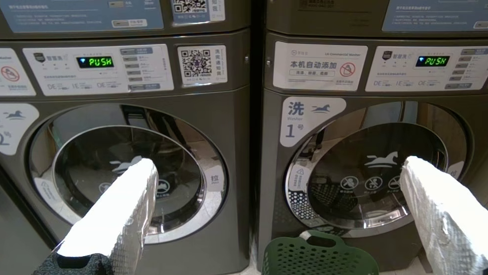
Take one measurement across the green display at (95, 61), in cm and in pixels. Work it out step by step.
Physical span ≈ 7.1 cm
Opposite edges: (78, 62), (113, 61)
Span in the image = √((113 − 78)² + (62 − 61)²) = 35 px
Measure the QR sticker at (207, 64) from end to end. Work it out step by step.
Physical span ≈ 9.9 cm
Opposite edges: (180, 66), (226, 63)
Span in the image = √((226 − 180)² + (66 − 63)²) = 46 px
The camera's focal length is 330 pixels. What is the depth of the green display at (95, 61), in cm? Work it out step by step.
Distance from the camera = focal length × physical span ÷ span in the image = 330 × 7.1 ÷ 35 = 66.9 cm
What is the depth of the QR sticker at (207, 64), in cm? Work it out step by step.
Distance from the camera = focal length × physical span ÷ span in the image = 330 × 9.9 ÷ 46 = 71.0 cm
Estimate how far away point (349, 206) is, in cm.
105.5
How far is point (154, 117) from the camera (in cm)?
78.9
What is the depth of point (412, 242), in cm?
122.7
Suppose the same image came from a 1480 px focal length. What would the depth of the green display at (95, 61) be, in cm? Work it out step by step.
Distance from the camera = focal length × physical span ÷ span in the image = 1480 × 7.1 ÷ 35 = 300.2 cm
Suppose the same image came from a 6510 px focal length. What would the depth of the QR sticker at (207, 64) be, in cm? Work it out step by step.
Distance from the camera = focal length × physical span ÷ span in the image = 6510 × 9.9 ÷ 46 = 1401.1 cm
